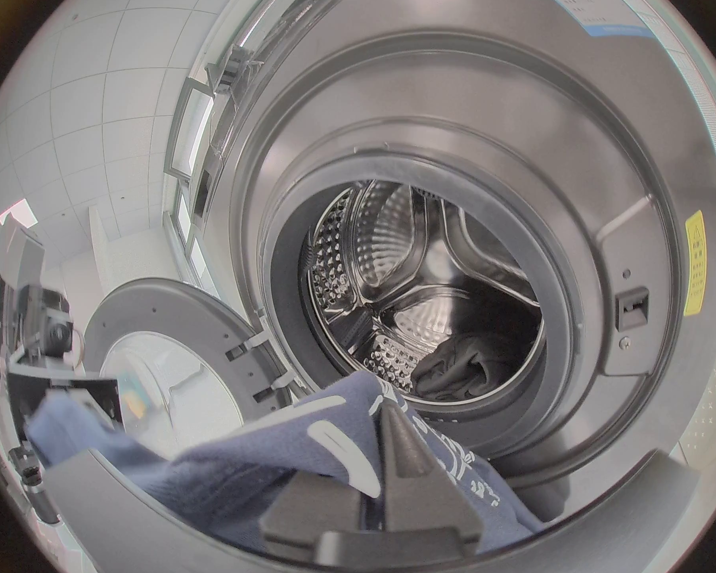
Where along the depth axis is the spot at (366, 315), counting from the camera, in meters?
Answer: 0.519 m.
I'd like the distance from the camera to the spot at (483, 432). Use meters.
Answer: 0.164 m.
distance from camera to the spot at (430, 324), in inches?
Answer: 18.7 in.
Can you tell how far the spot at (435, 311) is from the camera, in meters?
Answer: 0.454 m.
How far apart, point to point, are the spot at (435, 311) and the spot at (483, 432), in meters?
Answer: 0.308 m.
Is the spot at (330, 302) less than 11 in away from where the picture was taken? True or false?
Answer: False.
